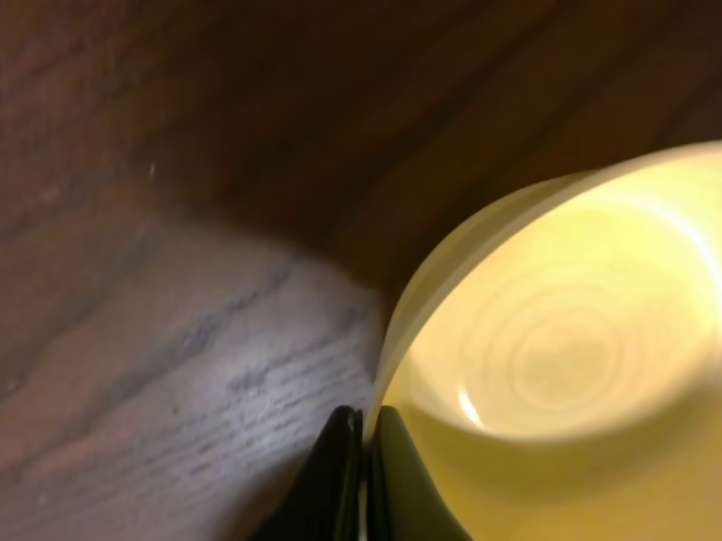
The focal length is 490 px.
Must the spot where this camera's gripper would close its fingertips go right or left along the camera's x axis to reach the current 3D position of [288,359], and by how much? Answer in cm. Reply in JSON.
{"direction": "left", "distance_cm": 1.9}

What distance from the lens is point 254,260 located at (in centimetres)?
11.9

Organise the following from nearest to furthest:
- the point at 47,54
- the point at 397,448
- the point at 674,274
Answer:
the point at 397,448 → the point at 47,54 → the point at 674,274

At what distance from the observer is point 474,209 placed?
4.66 inches

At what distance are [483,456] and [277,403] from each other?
5.8 cm

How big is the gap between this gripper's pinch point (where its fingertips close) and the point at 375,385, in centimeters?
3.6

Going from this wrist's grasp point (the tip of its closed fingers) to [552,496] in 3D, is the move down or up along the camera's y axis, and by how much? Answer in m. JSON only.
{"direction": "down", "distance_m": 0.028}

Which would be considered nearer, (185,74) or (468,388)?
(185,74)

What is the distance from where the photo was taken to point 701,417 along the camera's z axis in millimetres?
132

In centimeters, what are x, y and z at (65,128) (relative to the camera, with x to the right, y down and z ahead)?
(-6.5, -3.1, 10.7)

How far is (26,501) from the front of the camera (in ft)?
0.452

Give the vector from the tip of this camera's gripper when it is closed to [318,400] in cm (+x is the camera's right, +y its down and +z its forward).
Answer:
(-1.1, 0.1, 3.8)

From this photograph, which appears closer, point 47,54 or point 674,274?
point 47,54

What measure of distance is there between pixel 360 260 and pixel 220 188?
3.7cm

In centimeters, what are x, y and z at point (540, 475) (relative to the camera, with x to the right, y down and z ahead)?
(5.0, 5.7, 13.5)

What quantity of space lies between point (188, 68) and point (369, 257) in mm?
59

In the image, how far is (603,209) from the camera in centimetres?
11.5

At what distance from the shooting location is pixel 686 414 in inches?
5.25

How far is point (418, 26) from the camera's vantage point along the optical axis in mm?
104

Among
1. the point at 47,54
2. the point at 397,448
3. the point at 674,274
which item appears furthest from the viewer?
the point at 674,274

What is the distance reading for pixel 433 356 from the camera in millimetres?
125

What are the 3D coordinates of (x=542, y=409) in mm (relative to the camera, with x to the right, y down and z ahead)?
(50, 38, 134)

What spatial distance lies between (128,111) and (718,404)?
0.166m

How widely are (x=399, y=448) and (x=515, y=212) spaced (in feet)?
0.214

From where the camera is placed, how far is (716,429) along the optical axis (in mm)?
131

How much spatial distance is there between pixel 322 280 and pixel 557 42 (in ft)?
0.250

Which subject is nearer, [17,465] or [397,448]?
[397,448]
